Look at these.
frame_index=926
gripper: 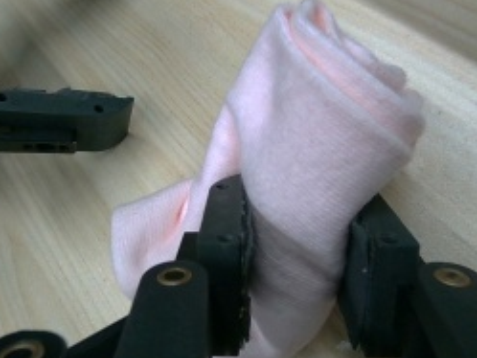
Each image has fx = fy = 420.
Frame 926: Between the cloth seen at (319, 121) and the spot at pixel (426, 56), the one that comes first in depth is the cloth seen at (319, 121).
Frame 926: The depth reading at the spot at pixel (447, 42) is 0.12 m.
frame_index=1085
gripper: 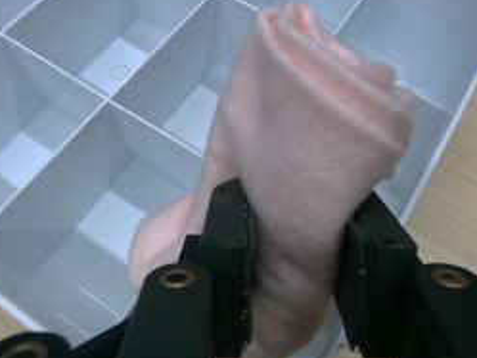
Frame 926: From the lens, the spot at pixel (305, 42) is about 0.08 m away.
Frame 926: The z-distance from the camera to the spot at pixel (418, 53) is 0.12 m.
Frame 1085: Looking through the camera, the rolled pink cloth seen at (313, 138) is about 0.08 m away.
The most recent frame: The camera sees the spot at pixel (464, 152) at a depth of 0.24 m.
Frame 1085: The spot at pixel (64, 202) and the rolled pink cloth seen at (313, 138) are 0.15 m apart.
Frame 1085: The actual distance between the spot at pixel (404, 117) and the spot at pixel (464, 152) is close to 0.20 m.
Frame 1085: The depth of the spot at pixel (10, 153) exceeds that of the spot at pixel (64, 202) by 0.03 m.
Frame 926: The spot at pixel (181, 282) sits 0.06 m from the camera.
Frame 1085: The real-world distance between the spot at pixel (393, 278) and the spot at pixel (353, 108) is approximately 0.03 m.
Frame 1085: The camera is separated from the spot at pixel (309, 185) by 0.08 m.
